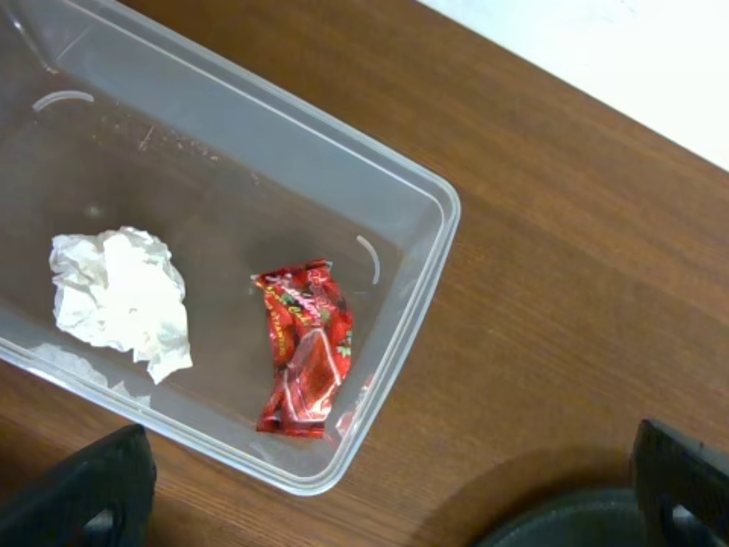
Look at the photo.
1. How big is the sideways gap from the hand to the tissue wad, and which way (centimetres)? Digits only. Positive means left.
+16.7
2. What is the depth gap between the gripper fingertips and the tissue wad, along the approach direction only (centimetres)? Digits only.
18.4
3. Could you tell me how far to the left or right the red wrapper is from the fingers (centimetres)? Digits only. Positive means left.
+5.7
4. How far ahead of the fingertips is the red wrapper, measured along the gripper's pointing direction (centimetres)? Digits only.
20.7
